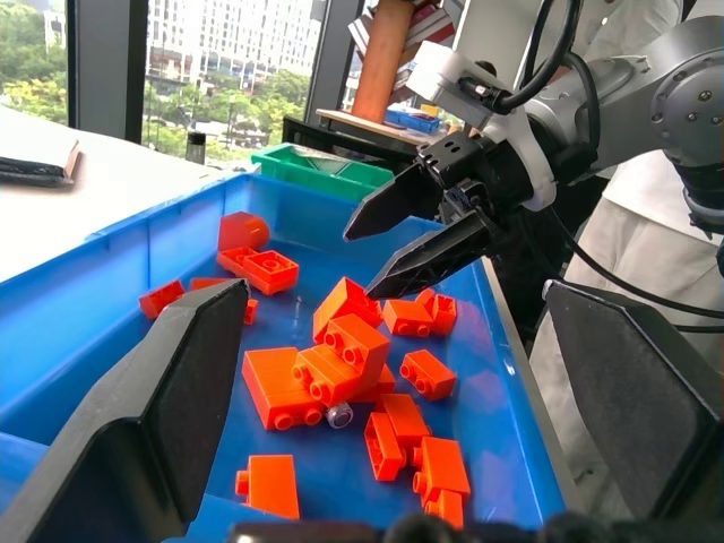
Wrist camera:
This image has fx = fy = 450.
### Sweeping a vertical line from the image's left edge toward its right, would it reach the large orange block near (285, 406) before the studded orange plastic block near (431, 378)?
yes

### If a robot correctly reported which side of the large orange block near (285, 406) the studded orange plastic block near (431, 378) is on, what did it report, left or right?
right

